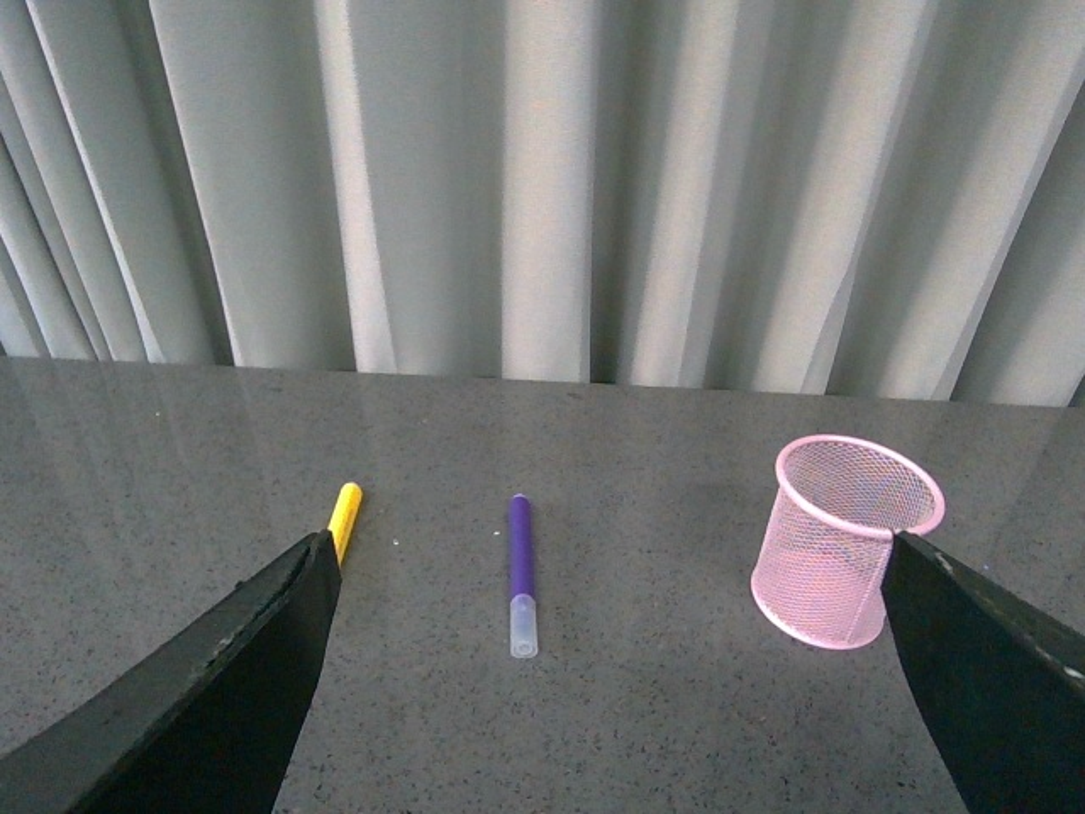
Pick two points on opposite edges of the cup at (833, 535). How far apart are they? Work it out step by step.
Real size ≈ 12.5 cm
Endpoints: (782, 629), (882, 446)
Size in the image = sqrt((882 - 782)^2 + (629 - 446)^2) = 209 px
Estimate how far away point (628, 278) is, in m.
0.640
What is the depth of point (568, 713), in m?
0.356
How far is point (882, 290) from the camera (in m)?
0.647
